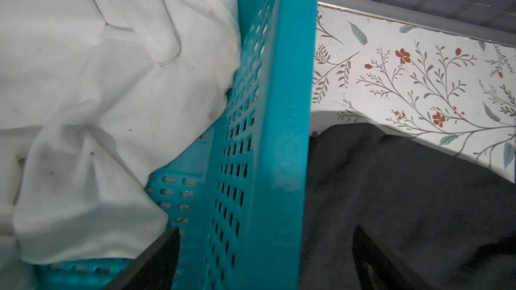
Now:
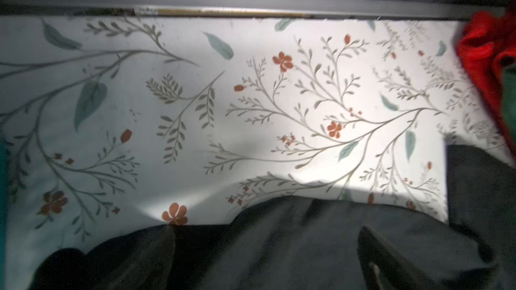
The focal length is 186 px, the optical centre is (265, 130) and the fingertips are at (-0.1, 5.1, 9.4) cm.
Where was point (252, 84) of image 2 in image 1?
[378, 66]
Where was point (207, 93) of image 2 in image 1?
[346, 64]
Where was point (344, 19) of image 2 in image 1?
[457, 35]
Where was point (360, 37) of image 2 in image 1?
[470, 53]
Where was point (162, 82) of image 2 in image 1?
[318, 49]
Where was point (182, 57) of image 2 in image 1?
[333, 35]
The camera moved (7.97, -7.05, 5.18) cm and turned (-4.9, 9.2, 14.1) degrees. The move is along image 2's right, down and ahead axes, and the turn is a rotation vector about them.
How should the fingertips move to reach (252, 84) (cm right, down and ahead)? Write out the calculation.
Match in image 1: (378, 66)
Lens distortion: small
Corrected for the turn = (378, 66) rotated by (4.9, -9.2, -14.1) degrees = (325, 32)
Disparity in x = 325 − 252 = 73 px
Pixels from centre = 325 − 265 = 60 px
Depth = (focal length × move right − pixels from centre × move ahead) ÷ disparity = (186 × 7.97 − 60 × 5.18) ÷ 73 = (1482.42 − 310.8) ÷ 73 = 1171.62 ÷ 73 = 16.0 cm
Right of the camera ≈ -1.1 cm
Down from the camera ≈ -3.7 cm
From the fingertips = (right, down, depth) − fingertips = (-1.1, -3.7, 16.0) − (-0.1, 5.1, 9.4) = (-1.0, -8.8, 6.6) cm
Between the fingers? no
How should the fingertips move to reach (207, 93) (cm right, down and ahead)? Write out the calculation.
Match in image 1: (346, 64)
Lens distortion: small
Corrected for the turn = (346, 64) rotated by (4.9, -9.2, -14.1) degrees = (295, 35)
Disparity in x = 295 − 207 = 88 px
Pixels from centre = 295 − 265 = 30 px
Depth = (focal length × move right − pixels from centre × move ahead) ÷ disparity = (186 × 7.97 − 30 × 5.18) ÷ 88 = (1482.42 − 155.4) ÷ 88 = 1327.02 ÷ 88 = 15.1 cm
Right of the camera ≈ -4.6 cm
Down from the camera ≈ -2.8 cm
From the fingertips = (right, down, depth) − fingertips = (-4.6, -2.8, 15.1) − (-0.1, 5.1, 9.4) = (-4.5, -7.9, 5.7) cm
Between the fingers? no
